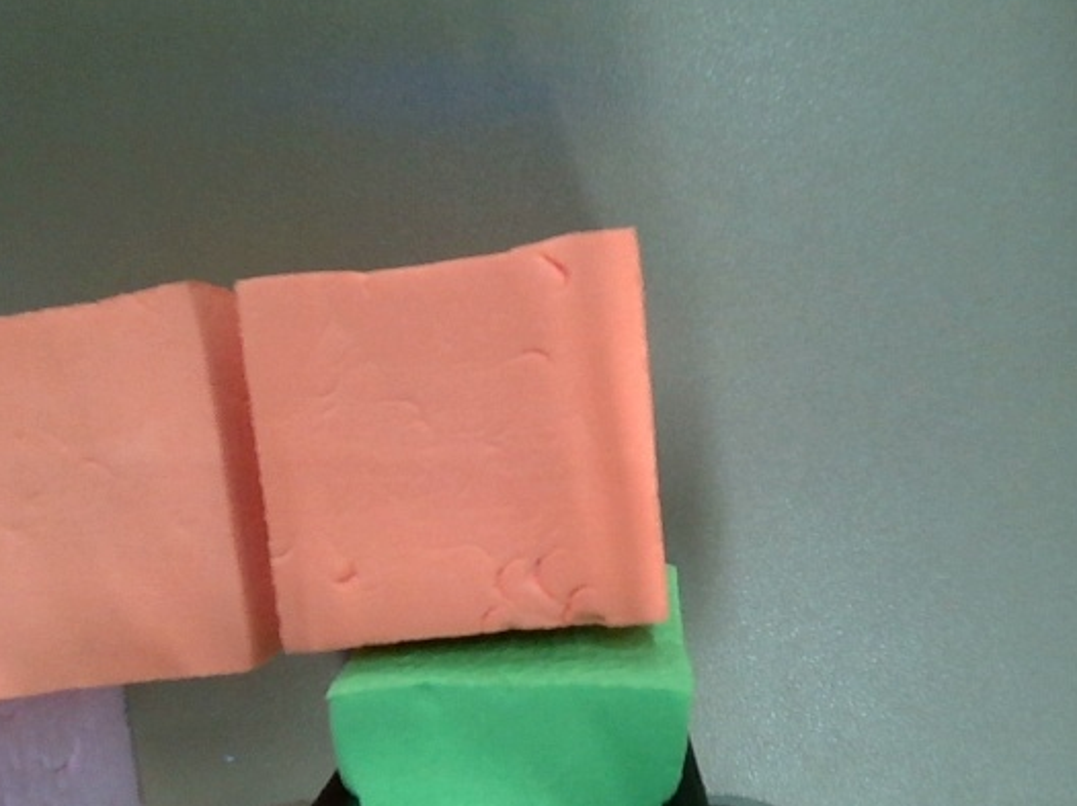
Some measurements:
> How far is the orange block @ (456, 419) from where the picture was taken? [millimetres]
118 mm.
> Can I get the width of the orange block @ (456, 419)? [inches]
I'd say 2.3 in.
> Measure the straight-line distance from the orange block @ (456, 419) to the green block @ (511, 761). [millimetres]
Approximately 51 mm.
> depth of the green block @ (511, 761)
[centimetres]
I'd estimate 11.7 cm.
